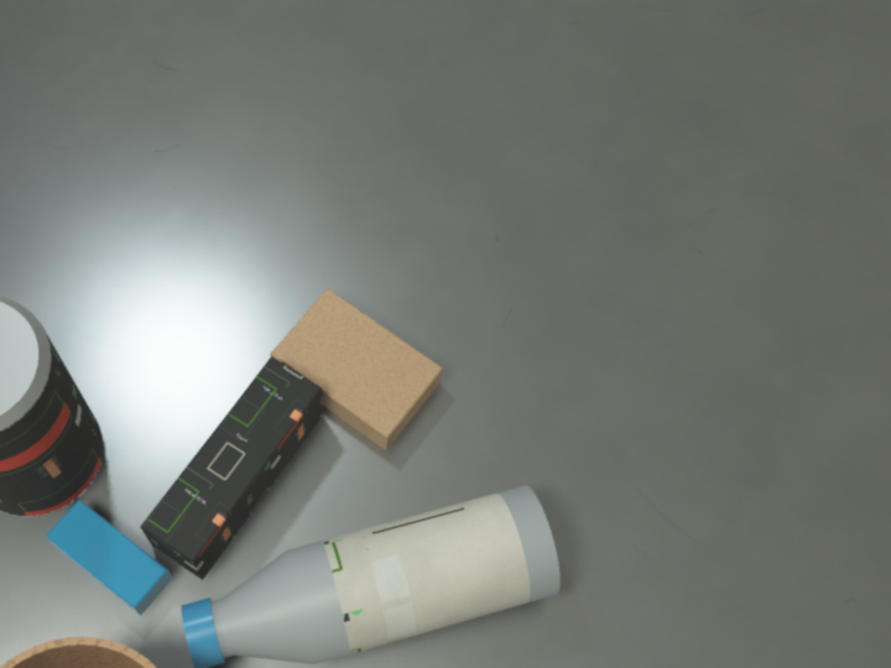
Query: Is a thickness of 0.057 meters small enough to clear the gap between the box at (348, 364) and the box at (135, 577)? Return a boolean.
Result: true
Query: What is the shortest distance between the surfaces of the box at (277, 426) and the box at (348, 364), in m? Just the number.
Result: 0.004
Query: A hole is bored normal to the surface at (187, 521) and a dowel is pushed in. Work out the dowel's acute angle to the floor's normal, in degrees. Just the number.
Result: 0
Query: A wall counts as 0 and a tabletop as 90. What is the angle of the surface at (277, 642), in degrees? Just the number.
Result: 38
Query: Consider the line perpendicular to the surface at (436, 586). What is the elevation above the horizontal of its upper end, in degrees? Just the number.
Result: 62
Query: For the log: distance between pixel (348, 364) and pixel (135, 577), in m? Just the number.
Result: 0.147
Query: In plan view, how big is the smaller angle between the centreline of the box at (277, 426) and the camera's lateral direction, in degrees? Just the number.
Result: 58
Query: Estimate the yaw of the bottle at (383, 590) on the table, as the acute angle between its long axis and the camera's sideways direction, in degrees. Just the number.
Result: 17
